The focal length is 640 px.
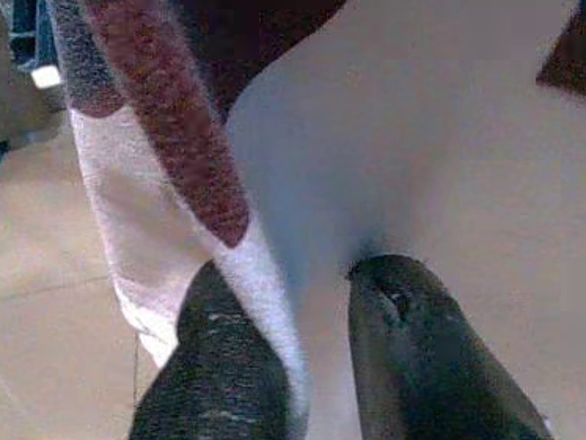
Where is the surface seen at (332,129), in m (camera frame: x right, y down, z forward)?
(0.005, -0.012, 0.085)

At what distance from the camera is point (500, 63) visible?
0.09m

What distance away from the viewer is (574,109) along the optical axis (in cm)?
8.7

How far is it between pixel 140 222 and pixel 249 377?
0.131 feet

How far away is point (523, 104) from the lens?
8.8 cm

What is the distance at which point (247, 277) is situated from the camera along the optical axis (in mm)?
69

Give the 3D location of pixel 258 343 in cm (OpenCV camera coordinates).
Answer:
(-0.4, 1.2, 6.4)

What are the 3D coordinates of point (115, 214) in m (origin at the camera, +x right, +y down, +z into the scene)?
(-0.027, -0.001, 0.096)

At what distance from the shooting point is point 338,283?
0.10m

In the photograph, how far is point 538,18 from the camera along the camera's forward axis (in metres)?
0.08

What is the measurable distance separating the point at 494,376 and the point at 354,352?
2.0cm

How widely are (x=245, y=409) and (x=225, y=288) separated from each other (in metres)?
0.01

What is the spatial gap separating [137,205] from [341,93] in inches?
1.25

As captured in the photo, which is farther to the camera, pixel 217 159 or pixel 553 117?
pixel 553 117

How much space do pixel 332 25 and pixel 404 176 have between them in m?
0.03

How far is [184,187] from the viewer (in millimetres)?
65

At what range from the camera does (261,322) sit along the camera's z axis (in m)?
0.07

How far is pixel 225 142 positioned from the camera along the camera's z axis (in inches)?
2.59
